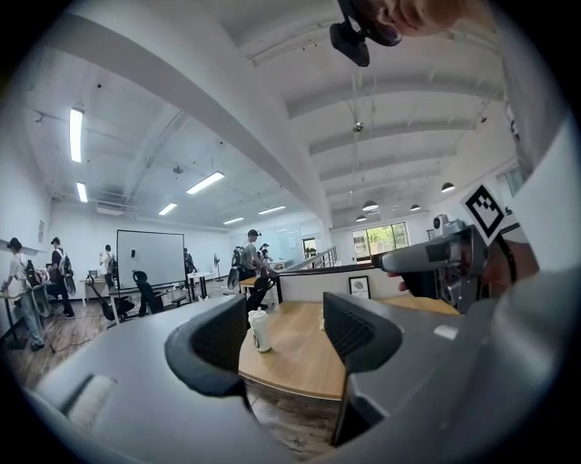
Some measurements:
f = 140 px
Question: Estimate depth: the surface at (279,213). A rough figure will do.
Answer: 6.6 m

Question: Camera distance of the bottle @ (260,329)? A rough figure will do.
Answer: 0.5 m

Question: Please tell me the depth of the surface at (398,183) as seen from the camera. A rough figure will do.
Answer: 5.1 m

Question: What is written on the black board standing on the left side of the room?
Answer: The large board on the left is white rather than black, and no writing is discernible on it.

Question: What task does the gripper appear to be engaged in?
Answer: Approaching an item on a table

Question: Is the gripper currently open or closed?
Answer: The gripper is open, with a clear gap between its two dark fingers.

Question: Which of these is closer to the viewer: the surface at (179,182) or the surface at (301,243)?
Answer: the surface at (179,182)

